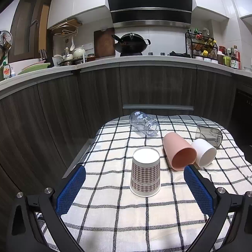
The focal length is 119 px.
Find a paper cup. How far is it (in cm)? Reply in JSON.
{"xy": [145, 174], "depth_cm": 20.2}
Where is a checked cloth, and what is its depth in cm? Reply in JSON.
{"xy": [116, 213], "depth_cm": 19.1}
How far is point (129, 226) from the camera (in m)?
0.166
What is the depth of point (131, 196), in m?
0.228
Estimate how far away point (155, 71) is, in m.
0.773
